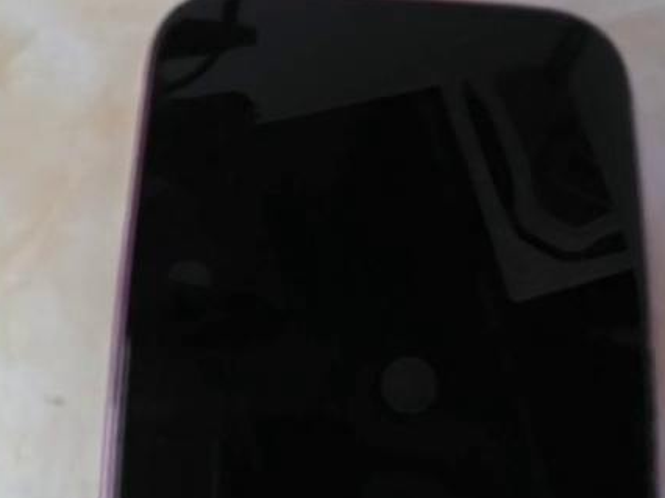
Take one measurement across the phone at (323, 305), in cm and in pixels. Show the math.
Actual size ≈ 7.3 cm
Opposite edges: (119, 305), (647, 305)
Size in the image = 647 − 119 = 528 px
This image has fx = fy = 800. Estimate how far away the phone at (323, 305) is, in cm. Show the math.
Distance = focal length × actual size / size in the image = 800 × 7.3 / 528 = 11.1 cm
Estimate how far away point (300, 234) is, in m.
0.11
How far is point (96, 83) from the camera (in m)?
0.12
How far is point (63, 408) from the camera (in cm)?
10.4
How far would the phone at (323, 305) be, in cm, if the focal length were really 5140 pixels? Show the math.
Distance = focal length × actual size / size in the image = 5140 × 7.3 / 528 = 71.1 cm
